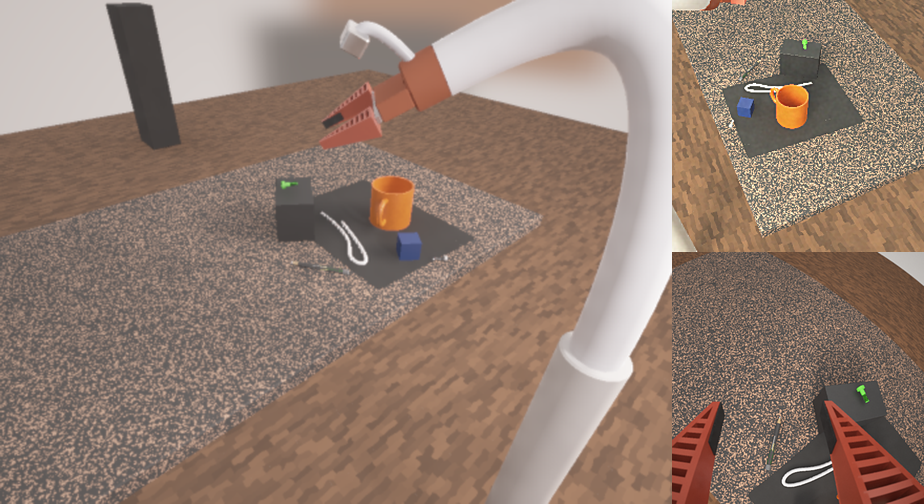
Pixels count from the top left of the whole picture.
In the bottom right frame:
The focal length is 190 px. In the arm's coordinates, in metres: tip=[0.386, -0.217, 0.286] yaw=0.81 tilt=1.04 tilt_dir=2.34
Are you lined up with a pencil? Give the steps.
Pencil: at (773, 444)
Spot straight below the gripper: (762, 447)
Offset right in the image ≈ 0.021 m
Offset up in the image ≈ 0.004 m
Image right, in the arm's axes = (cos(yaw), sin(yaw)) = (cos(0.81), sin(0.81)) = (0.689, 0.724)
Image up, in the arm's axes = (-sin(yaw), cos(yaw)) = (-0.724, 0.689)
Move = offset right × image right + offset up × image up = 0.021 × (0.689, 0.724) + 0.004 × (-0.724, 0.689) = (0.012, 0.018) m
New position = tip + move = (0.386, -0.217) + (0.012, 0.018) = (0.398, -0.199) m
Distance to move = √(0.012² + 0.018²) = 0.022 m
Lined up (within 0.02 m)? 0.022 ≥ 0.02, so no
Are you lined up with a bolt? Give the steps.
Bolt: at (862, 392)
Spot straight below the gripper: (762, 447)
Offset right in the image ≈ 0.174 m
Offset up in the image ≈ 0.078 m
Image right, in the arm's axes = (cos(yaw), sin(yaw)) = (cos(0.81), sin(0.81)) = (0.689, 0.724)
Image up, in the arm's axes = (-sin(yaw), cos(yaw)) = (-0.724, 0.689)
Move = offset right × image right + offset up × image up = 0.174 × (0.689, 0.724) + 0.078 × (-0.724, 0.689) = (0.063, 0.180) m
New position = tip + move = (0.386, -0.217) + (0.063, 0.180) = (0.449, -0.037) m
Distance to move = √(0.063² + 0.180²) = 0.191 m
Lined up (within 0.02 m)? 0.191 ≥ 0.02, so no
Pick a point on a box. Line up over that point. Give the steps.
Box: at (852, 402)
Spot straight below the gripper: (762, 447)
Offset right in the image ≈ 0.156 m
Offset up in the image ≈ 0.063 m
Image right, in the arm's axes = (cos(yaw), sin(yaw)) = (cos(0.81), sin(0.81)) = (0.689, 0.724)
Image up, in the arm's axes = (-sin(yaw), cos(yaw)) = (-0.724, 0.689)
Move = offset right × image right + offset up × image up = 0.156 × (0.689, 0.724) + 0.063 × (-0.724, 0.689) = (0.062, 0.156) m
New position = tip + move = (0.386, -0.217) + (0.062, 0.156) = (0.448, -0.061) m
Distance to move = √(0.062² + 0.156²) = 0.168 m
Lined up already (within 0.02 m)? 0.168 ≥ 0.02, so no
